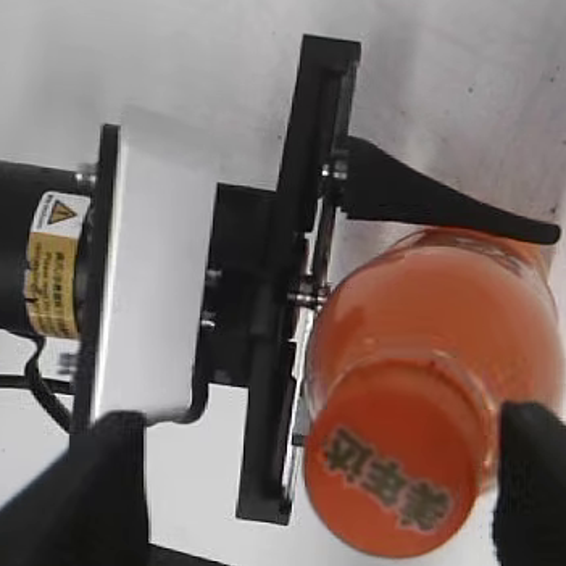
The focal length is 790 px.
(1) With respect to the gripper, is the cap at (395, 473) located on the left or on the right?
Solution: The lateral correction needed for the cap at (395, 473) is to the right.
